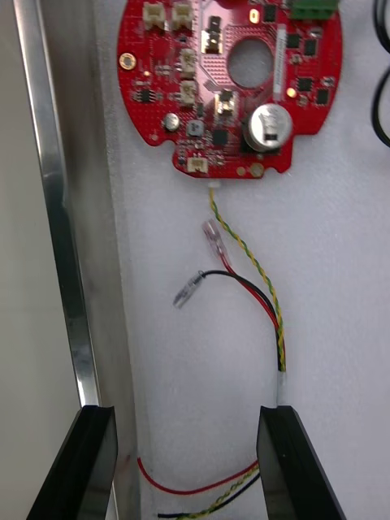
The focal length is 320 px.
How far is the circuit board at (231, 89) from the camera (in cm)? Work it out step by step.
Physical span ~ 8.8 cm
Opposite edges: (121, 89), (335, 89)
Apparent span = 335 - 121 = 214 px
Distance = focal length * physical span / apparent span = 320 * 8.8 / 214 = 13.2 cm
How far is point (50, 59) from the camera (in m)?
0.123
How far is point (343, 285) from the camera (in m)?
0.149
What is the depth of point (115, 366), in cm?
16.4
